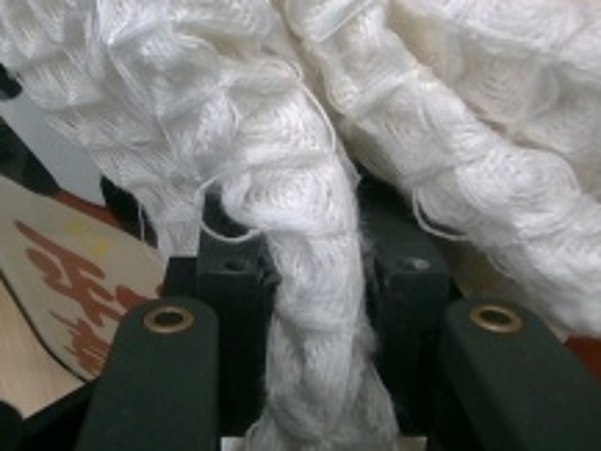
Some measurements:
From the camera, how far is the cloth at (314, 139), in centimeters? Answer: 8.1 cm
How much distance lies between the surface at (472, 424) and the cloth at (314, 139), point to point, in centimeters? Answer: 3.9 cm
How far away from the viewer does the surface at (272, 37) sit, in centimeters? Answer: 7.9 cm
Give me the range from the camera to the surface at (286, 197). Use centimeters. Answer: 8.0 cm
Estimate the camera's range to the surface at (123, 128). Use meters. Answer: 0.097 m
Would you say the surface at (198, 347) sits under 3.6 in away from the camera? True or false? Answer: true
